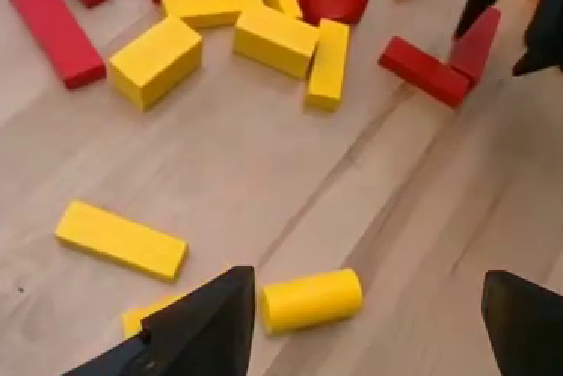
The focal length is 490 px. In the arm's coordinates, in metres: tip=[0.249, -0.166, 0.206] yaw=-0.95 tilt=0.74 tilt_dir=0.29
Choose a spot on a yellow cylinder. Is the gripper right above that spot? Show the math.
Yellow cylinder: pixel (313, 301)
Where the gripper would land: (240, 351)
Error right in the picture ≈ 0.040 m
Error up in the picture ≈ 0.030 m
Picture right, in the arm's axes = (cos(yaw), sin(yaw)) = (cos(-0.95), sin(-0.95)) = (0.582, -0.813)
Picture up, in the arm's axes = (-sin(yaw), cos(yaw)) = (0.813, 0.582)
Move = error right × picture right + error up × picture up = 0.040 × (0.582, -0.813) + 0.030 × (0.813, 0.582) = (0.048, -0.015) m
Target = tip + move = (0.249, -0.166) + (0.048, -0.015) = (0.297, -0.181) m
Length of the move = √(0.048² + (-0.015)²) = 0.050 m
Lined up (within 0.02 m)? 0.050 ≥ 0.02, so no
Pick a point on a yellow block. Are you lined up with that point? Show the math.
Yellow block: pixel (95, 230)
Where the gripper would land: (240, 351)
Error right in the picture ≈ -0.094 m
Error up in the picture ≈ 0.070 m
Picture right, in the arm's axes = (cos(yaw), sin(yaw)) = (cos(-0.95), sin(-0.95)) = (0.582, -0.813)
Picture up, in the arm's axes = (-sin(yaw), cos(yaw)) = (0.813, 0.582)
Move = error right × picture right + error up × picture up = -0.094 × (0.582, -0.813) + 0.070 × (0.813, 0.582) = (0.002, 0.117) m
Target = tip + move = (0.249, -0.166) + (0.002, 0.117) = (0.251, -0.049) m
Length of the move = √(0.002² + 0.117²) = 0.117 m
Lined up (within 0.02 m)? 0.117 ≥ 0.02, so no
